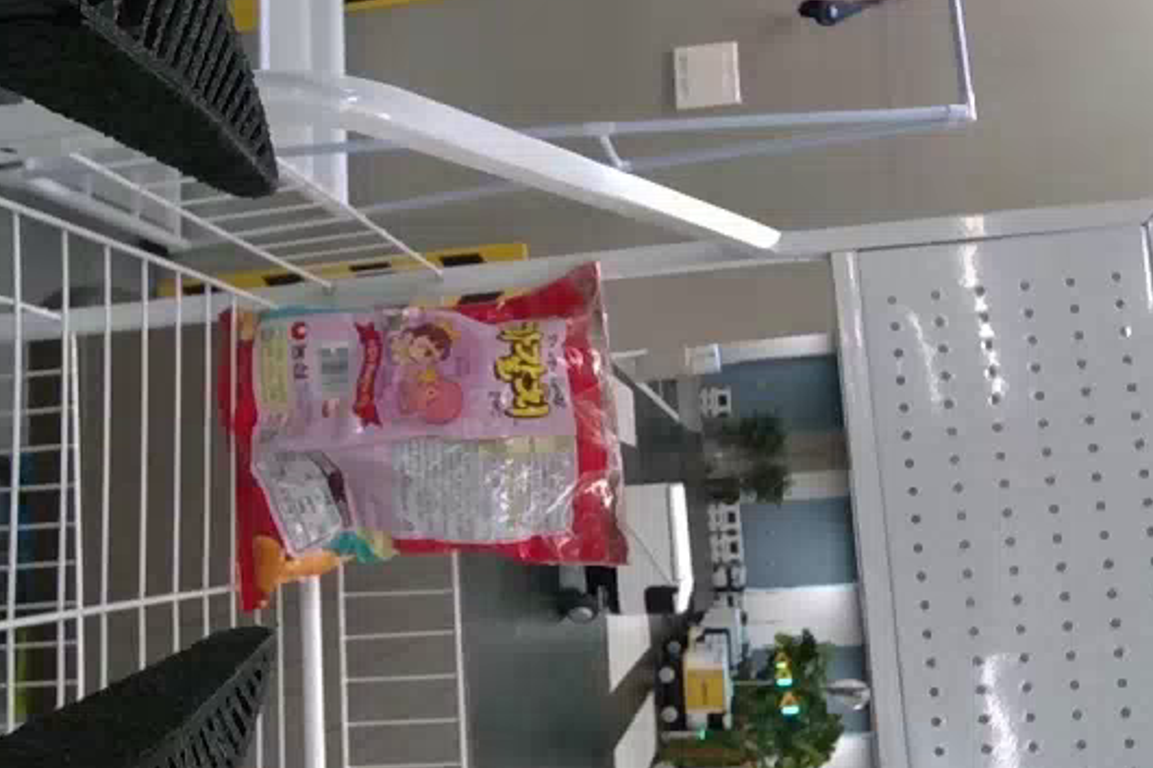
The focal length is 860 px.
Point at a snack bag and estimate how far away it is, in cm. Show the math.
Pixel: (431, 427)
Opposite edges: (237, 459), (613, 413)
Apparent size = √((613 - 237)² + (459 - 413)²) = 379 px
Real size ≈ 20.6 cm
Distance from the camera = focal length · real size / apparent size = 860 · 20.6 / 379 = 46.7 cm
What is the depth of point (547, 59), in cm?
162.5
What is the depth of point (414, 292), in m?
0.536
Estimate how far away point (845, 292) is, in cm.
50.2
